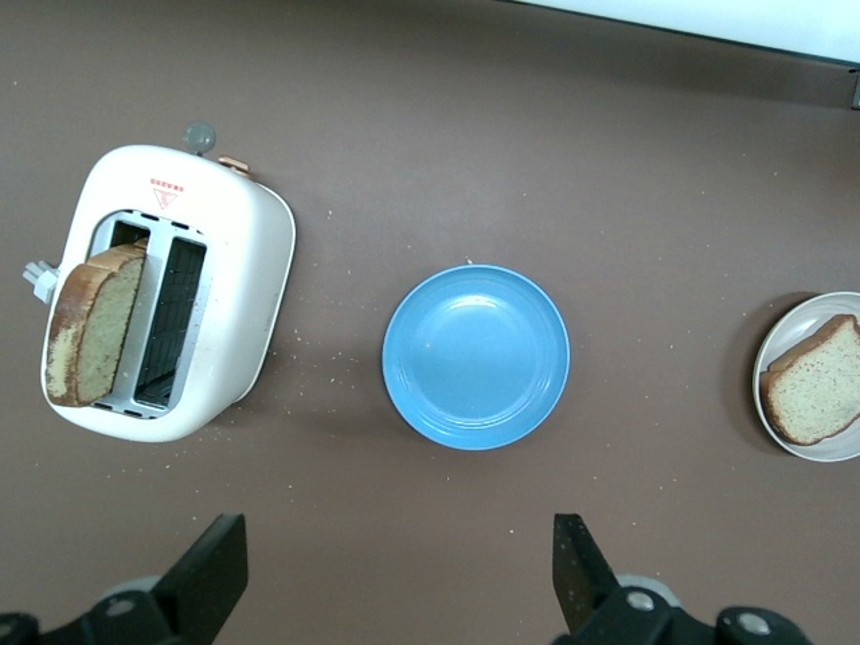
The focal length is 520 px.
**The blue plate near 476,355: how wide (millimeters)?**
200 millimeters

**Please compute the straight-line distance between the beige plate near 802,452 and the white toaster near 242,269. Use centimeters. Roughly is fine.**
64 centimeters

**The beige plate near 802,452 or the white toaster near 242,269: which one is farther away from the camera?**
The beige plate

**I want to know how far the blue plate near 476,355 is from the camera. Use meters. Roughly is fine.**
0.56 meters

